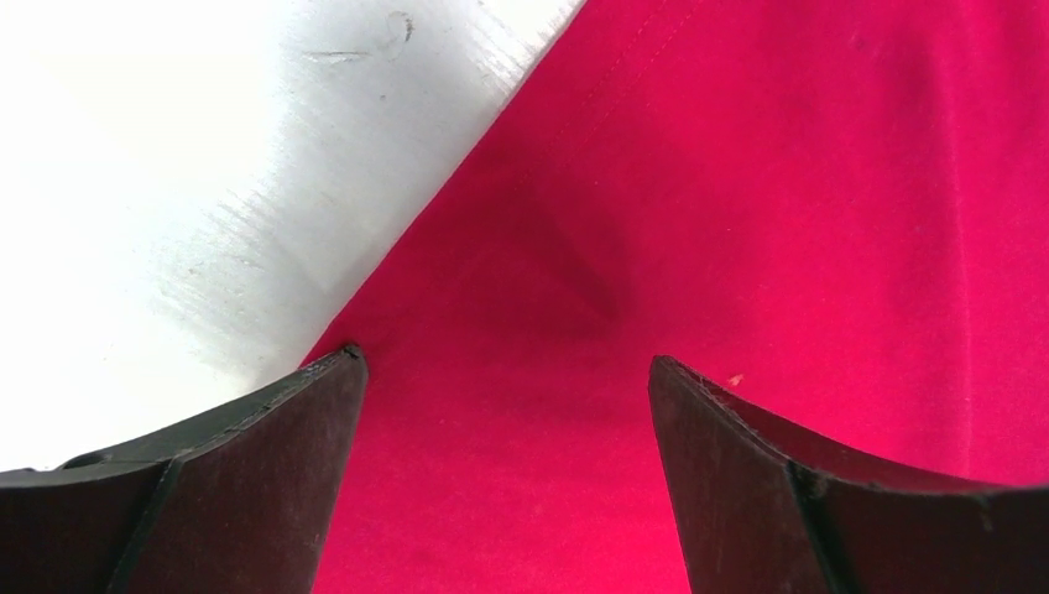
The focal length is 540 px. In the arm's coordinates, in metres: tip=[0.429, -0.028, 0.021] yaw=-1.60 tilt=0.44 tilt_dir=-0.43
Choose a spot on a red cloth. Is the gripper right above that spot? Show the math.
Red cloth: at (745, 198)
Where the gripper would land: (499, 348)
Error right in the image ≈ 0.068 m
Error up in the image ≈ 0.042 m
Image right, in the arm's axes = (cos(yaw), sin(yaw)) = (cos(-1.60), sin(-1.60)) = (-0.029, -1.000)
Image up, in the arm's axes = (-sin(yaw), cos(yaw)) = (1.000, -0.029)
Move = error right * image right + error up * image up = 0.068 * (-0.029, -1.000) + 0.042 * (1.000, -0.029) = (0.040, -0.069) m
Target = tip + move = (0.429, -0.028) + (0.040, -0.069) = (0.469, -0.097) m
Length of the move = sqrt(0.040^2 + (-0.069)^2) = 0.080 m
Lined up (within 0.02 m)? 0.080 >= 0.02, so no
